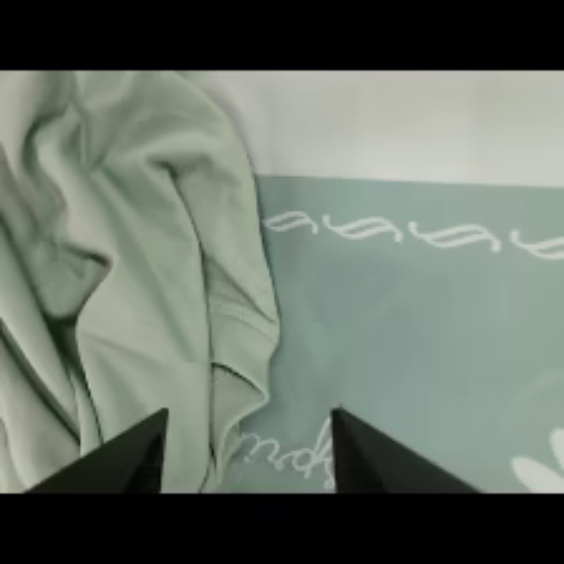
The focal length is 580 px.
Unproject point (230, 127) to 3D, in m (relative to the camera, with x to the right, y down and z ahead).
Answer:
(-0.006, -0.081, 0.251)

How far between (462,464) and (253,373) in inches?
4.11

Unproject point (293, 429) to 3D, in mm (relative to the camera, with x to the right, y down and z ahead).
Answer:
(26, 62, 307)

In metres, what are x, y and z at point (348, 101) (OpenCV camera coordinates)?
(0.040, -0.082, 0.223)

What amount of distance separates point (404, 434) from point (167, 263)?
5.59 inches

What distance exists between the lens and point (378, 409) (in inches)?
10.59

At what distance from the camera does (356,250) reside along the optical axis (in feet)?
0.807

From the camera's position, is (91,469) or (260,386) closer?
(91,469)

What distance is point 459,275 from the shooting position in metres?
0.226

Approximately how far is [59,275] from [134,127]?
0.094m

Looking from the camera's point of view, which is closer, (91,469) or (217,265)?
(91,469)

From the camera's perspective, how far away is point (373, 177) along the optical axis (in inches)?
9.04

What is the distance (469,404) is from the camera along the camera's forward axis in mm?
244

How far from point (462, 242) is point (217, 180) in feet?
0.365

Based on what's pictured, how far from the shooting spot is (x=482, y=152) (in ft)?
0.670

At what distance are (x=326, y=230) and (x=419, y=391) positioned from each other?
0.082m

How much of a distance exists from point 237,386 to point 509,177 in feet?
0.531

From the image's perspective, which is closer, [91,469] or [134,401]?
[91,469]

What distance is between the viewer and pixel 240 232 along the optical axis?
0.270 meters

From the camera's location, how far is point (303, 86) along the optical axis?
9.09 inches

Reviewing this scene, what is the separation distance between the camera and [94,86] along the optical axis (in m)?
0.281
